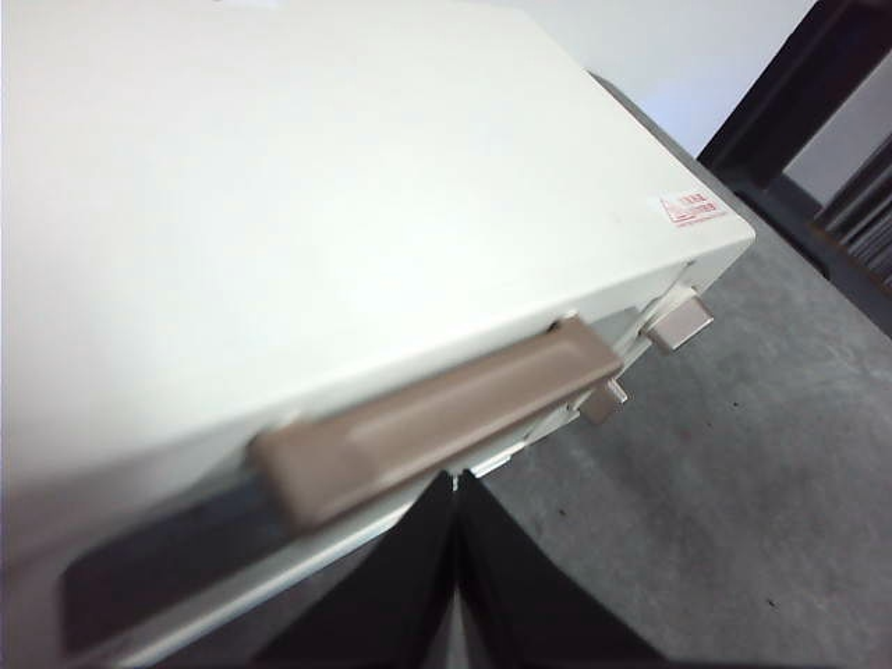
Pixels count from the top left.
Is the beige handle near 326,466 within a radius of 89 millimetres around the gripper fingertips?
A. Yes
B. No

A.

